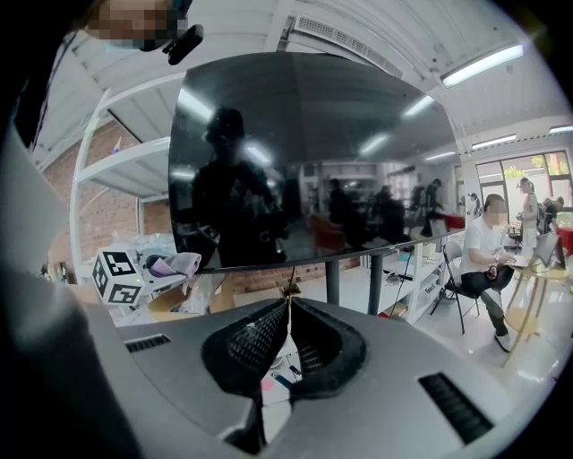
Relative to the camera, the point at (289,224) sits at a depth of 334 mm.
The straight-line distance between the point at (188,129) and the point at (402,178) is 656 mm.
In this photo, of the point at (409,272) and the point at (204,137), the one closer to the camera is the point at (204,137).
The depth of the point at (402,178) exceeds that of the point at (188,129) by 67 mm.
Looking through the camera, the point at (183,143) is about 278 mm away.
